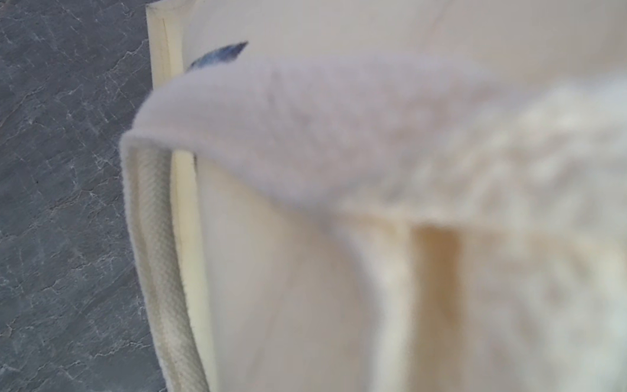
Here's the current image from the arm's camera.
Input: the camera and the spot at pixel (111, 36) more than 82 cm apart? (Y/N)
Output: N
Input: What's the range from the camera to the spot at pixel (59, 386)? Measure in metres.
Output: 0.332 m
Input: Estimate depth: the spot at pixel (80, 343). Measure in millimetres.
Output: 336 mm
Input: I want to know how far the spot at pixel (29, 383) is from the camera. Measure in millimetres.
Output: 332 mm
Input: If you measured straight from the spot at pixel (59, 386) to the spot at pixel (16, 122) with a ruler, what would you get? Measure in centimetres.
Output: 22.2 cm
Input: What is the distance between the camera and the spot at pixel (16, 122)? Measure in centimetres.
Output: 36.1 cm
